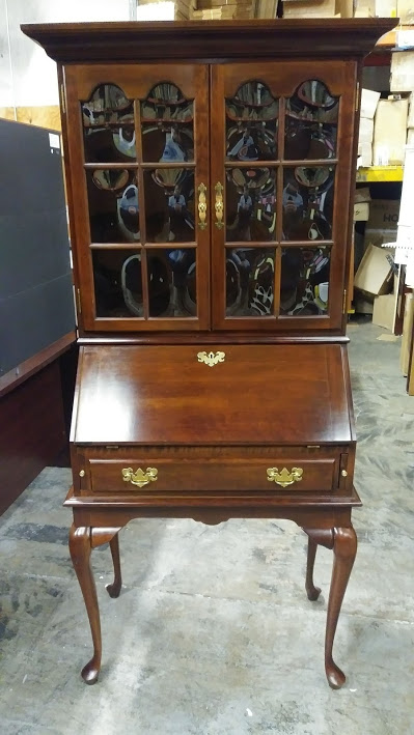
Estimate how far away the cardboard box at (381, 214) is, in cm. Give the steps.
Opposite edges: (368, 215), (399, 215)
Actual size ≈ 28.1 cm
Size in the image = 399 - 368 = 31 px
Focal length ≈ 570 px
Depth = focal length · actual size / size in the image = 570 · 28.1 / 31 = 516.7 cm
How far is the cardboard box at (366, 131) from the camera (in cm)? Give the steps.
Opposite edges: (366, 118), (364, 143)
Actual size ≈ 19.5 cm
Size in the image = √((366 - 364)² + (143 - 118)²) = 25 px
Depth = focal length · actual size / size in the image = 570 · 19.5 / 25 = 444.6 cm
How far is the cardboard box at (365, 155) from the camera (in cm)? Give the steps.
Opposite edges: (366, 142), (364, 167)
Actual size ≈ 19.6 cm
Size in the image = √((366 - 364)² + (167 - 142)²) = 25 px
Depth = focal length · actual size / size in the image = 570 · 19.6 / 25 = 446.9 cm
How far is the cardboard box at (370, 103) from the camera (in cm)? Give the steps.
Opposite edges: (369, 90), (369, 119)
Actual size ≈ 22.6 cm
Size in the image = 119 - 90 = 29 px
Depth = focal length · actual size / size in the image = 570 · 22.6 / 29 = 444.2 cm
